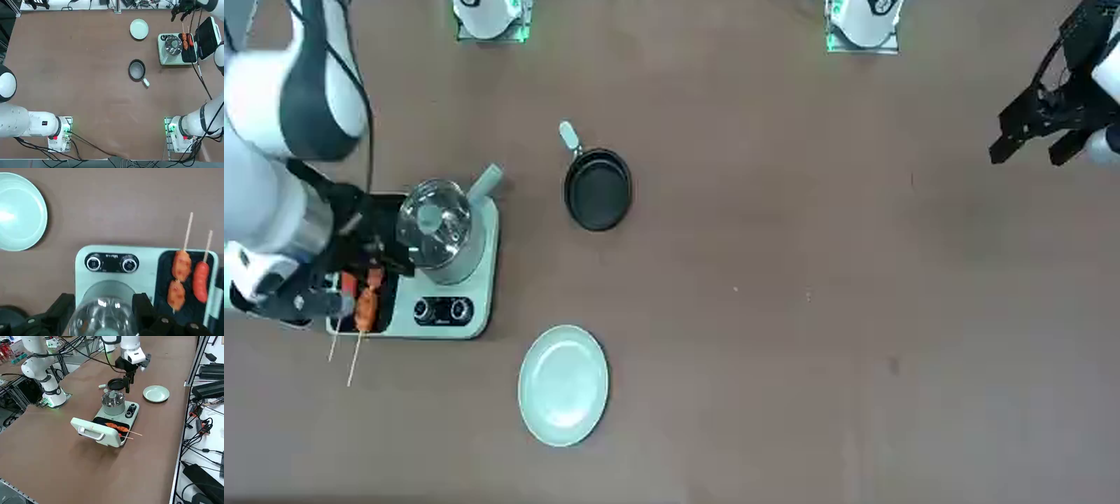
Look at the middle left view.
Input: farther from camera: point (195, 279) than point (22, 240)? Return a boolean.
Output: false
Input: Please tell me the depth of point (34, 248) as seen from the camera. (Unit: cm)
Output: 39.3 centimetres
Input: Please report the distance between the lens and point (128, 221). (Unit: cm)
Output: 37.4 centimetres
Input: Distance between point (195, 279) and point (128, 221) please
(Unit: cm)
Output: 22.6 centimetres
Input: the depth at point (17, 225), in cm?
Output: 38.0 centimetres
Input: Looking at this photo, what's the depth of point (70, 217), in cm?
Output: 37.6 centimetres
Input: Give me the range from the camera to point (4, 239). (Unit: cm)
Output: 38.2 centimetres
